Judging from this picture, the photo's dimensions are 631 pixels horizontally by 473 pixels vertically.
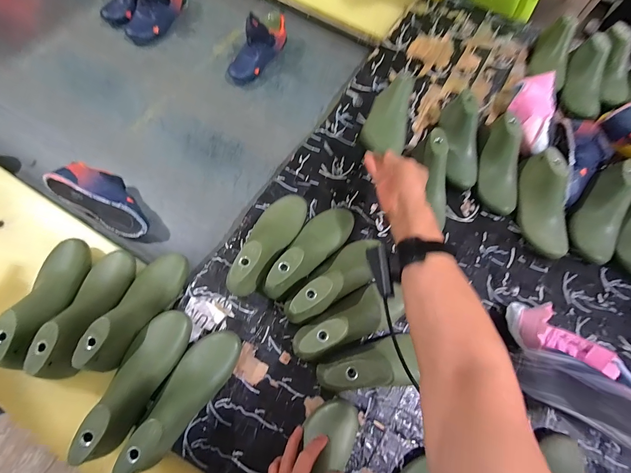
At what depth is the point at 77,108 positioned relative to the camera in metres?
0.654

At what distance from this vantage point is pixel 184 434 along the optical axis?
42.4cm

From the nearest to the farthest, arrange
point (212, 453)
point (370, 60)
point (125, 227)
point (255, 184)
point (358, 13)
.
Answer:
point (212, 453)
point (125, 227)
point (255, 184)
point (370, 60)
point (358, 13)

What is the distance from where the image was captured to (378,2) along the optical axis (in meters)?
0.840

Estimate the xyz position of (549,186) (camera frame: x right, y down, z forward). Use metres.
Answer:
(0.418, -0.090, 0.539)

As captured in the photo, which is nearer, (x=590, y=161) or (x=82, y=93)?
(x=590, y=161)

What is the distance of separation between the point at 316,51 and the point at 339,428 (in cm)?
85.1

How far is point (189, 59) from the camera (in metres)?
0.758

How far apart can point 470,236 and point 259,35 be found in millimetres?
651

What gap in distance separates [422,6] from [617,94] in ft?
1.653

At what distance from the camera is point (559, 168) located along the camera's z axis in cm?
53.1

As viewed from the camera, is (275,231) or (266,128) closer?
(275,231)

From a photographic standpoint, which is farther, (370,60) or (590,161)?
(370,60)

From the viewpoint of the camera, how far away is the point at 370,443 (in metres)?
0.435

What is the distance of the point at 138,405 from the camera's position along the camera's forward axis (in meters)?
0.401

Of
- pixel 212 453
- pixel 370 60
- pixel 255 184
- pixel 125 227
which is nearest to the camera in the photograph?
pixel 212 453

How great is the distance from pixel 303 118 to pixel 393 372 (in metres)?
0.573

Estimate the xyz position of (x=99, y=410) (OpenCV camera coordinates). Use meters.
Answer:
(-0.260, 0.210, 0.363)

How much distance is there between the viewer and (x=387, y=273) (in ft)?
1.259

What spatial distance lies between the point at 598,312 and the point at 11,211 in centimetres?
106.9

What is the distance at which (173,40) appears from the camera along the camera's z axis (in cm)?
78.1

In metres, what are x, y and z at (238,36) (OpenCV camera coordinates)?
(-0.203, -0.528, 0.795)

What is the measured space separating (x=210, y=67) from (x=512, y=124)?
69.7 cm
